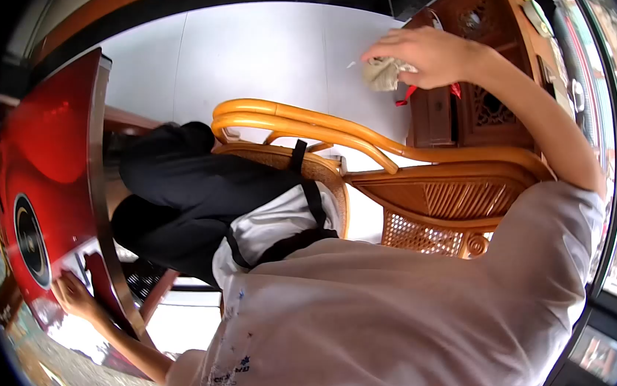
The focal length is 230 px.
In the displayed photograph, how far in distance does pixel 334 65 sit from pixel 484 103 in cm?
76.4

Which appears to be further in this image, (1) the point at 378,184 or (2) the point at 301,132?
(1) the point at 378,184

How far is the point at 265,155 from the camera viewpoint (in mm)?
624

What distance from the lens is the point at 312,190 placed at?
48.5 centimetres

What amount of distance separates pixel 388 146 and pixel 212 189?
373mm

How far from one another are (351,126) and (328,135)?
49 millimetres

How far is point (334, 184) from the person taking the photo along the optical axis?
0.681 meters

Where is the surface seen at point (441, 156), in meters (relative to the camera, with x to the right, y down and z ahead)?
(0.272, -0.076, 0.408)

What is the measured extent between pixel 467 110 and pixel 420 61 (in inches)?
23.48

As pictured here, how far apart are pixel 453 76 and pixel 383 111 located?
0.955 metres

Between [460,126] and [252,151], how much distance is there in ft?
2.341

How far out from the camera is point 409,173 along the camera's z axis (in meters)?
0.453

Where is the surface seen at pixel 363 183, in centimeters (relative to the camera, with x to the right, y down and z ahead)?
(15.2, -2.5, 61.7)

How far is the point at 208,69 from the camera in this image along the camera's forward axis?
90.4 centimetres

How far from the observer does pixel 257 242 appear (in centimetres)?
45.9

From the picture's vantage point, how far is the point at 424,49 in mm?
209

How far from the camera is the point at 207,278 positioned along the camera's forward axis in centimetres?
52.3

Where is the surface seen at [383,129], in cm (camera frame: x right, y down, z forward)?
(38.4, -33.0, 110.3)

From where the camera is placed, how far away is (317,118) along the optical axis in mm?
411
